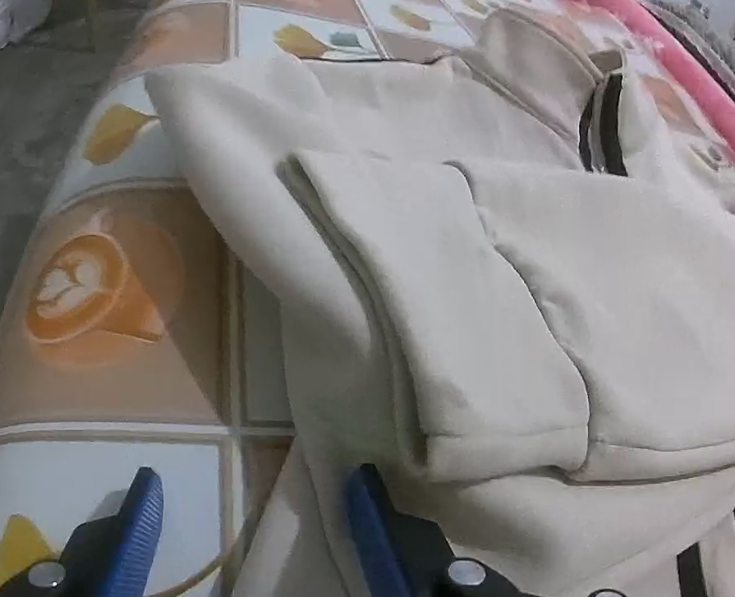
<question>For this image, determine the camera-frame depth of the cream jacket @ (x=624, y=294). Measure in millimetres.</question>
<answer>approximately 196 millimetres</answer>
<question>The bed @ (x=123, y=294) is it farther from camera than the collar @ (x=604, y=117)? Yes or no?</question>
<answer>no</answer>
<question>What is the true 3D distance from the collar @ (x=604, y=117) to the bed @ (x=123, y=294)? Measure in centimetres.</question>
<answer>approximately 28.7 centimetres</answer>
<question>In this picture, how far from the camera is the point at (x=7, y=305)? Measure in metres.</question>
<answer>approximately 0.154 metres</answer>
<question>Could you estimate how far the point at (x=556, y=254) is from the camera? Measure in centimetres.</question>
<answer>approximately 18.7 centimetres</answer>
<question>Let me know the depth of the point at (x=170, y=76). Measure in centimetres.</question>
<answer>approximately 14.9 centimetres</answer>
